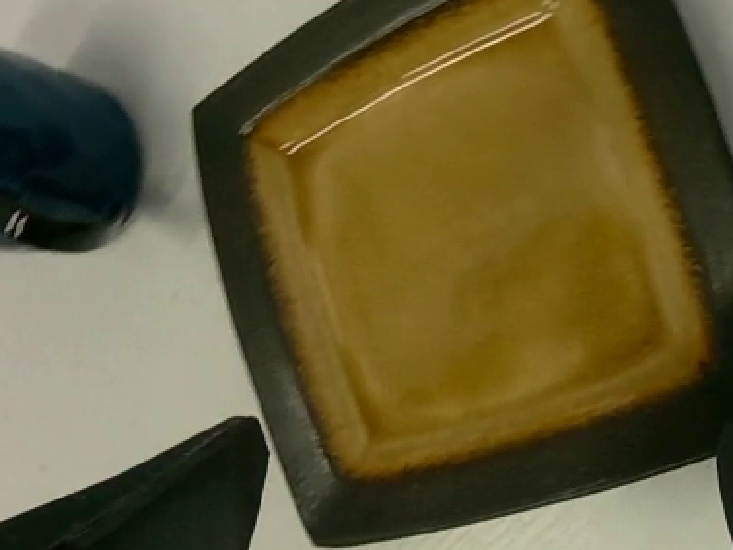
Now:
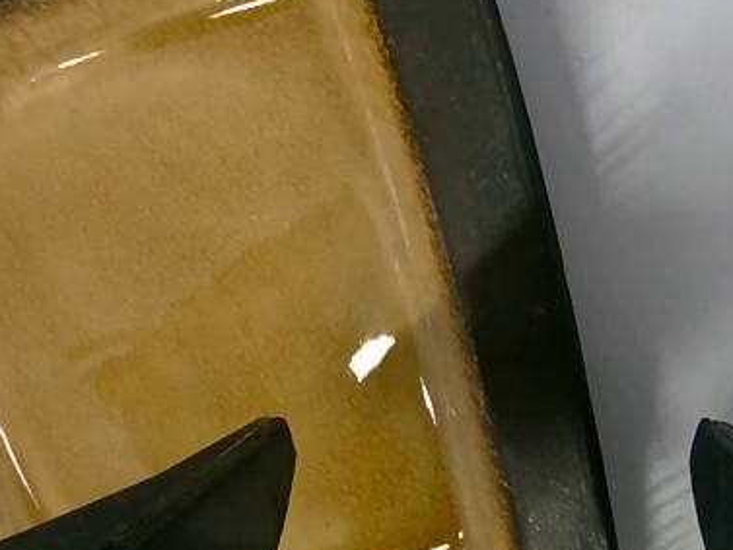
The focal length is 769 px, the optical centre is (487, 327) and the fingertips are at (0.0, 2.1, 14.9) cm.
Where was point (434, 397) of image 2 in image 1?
[642, 243]
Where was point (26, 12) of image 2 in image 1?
[390, 50]
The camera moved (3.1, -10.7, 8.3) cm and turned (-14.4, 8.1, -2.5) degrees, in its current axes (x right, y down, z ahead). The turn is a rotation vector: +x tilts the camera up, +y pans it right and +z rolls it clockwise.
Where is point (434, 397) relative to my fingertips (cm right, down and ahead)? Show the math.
In image 1: (642, 243)
Lens distortion: small
Corrected for the turn = (642, 243) rotated by (14.4, -8.1, 2.5) degrees = (545, 46)
Parallax in y = 46 − 397 = -351 px
Pixels from centre = 46 − 327 = -281 px
Depth = (focal length × move down − pixels from centre × move ahead) ÷ parallax = (769 × (-10.7) − (-281) × 8.3) ÷ (-351) = (-8228.3 − (-2332.3)) ÷ (-351) = -5896 ÷ (-351) = 16.8 cm
Right of the camera = (x − centre x) × depth ÷ focal length = (434 − 487) × 16.8 ÷ 769 = -1.2 cm
Down from the camera = (y − centre y) × depth ÷ focal length = (397 − 327) × 16.8 ÷ 769 = 1.5 cm
Offset = (right, down, depth) − fingertips = (-1.2, 1.5, 16.8) − (0.0, 2.1, 14.9) = (-1.2, -0.6, 1.9) cm
Between the fingers? no
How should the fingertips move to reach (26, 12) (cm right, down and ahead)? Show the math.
In image 1: (390, 50)
Lens distortion: small
Corrected for the turn = (390, 50) rotated by (14.4, -8.1, 2.5) degrees = (273, -217)
Parallax in x = 273 − 26 = 247 px
Pixels from centre = 273 − 487 = -214 px
Depth = (focal length × move right − pixels from centre × move ahead) ÷ parallax = (769 × 3.1 − (-214) × 8.3) ÷ 247 = (2383.9 − (-1776.2)) ÷ 247 = 4160.1 ÷ 247 = 16.8 cm
Right of the camera ≈ -10.2 cm
Down from the camera ≈ -7.0 cm
Offset = (right, down, depth) − fingertips = (-10.2, -7.0, 16.8) − (0.0, 2.1, 14.9) = (-10.2, -9.1, 1.9) cm
Between the fingers? no
